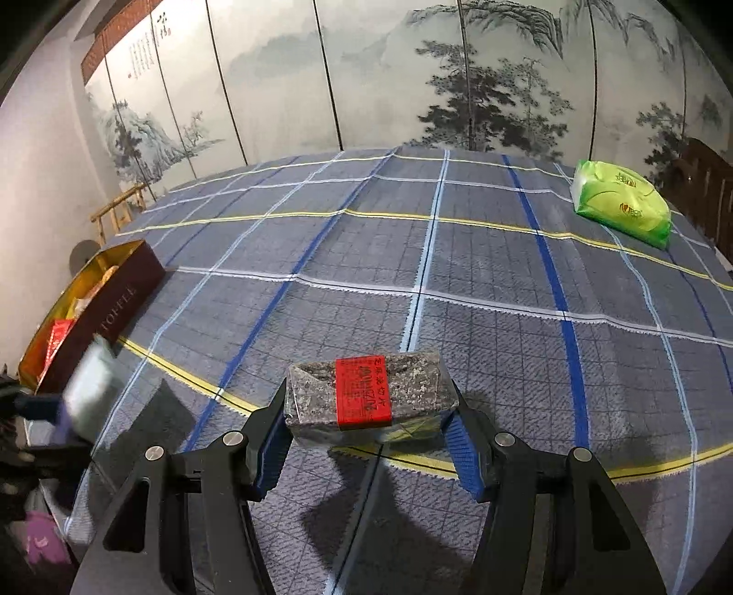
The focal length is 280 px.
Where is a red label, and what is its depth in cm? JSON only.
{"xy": [367, 394], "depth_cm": 9.3}
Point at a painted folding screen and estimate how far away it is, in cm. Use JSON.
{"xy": [412, 83], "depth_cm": 71.1}
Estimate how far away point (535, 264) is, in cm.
19.6
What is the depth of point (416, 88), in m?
0.72
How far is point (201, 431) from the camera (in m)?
0.14
